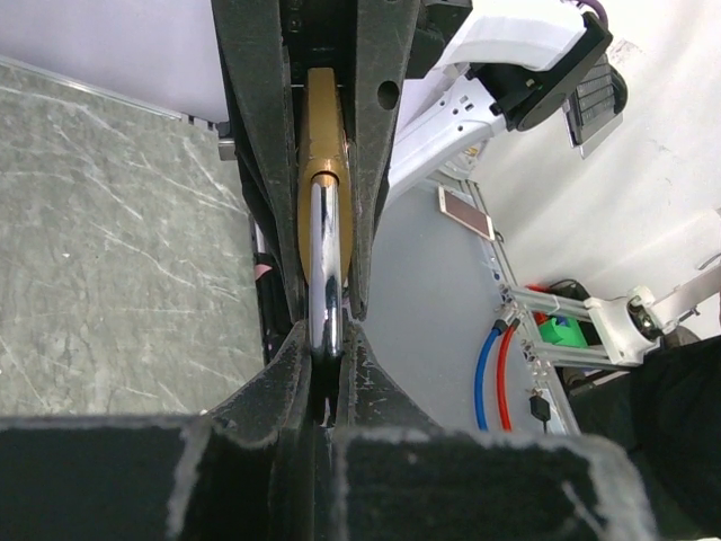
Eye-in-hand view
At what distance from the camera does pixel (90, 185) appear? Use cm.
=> 55.8
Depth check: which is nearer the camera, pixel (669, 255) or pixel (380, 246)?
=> pixel (380, 246)
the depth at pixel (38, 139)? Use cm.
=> 55.0
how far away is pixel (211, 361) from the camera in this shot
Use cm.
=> 52.7
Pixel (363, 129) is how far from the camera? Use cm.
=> 16.7
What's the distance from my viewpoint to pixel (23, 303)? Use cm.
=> 44.9
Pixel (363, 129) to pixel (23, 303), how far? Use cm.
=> 43.3
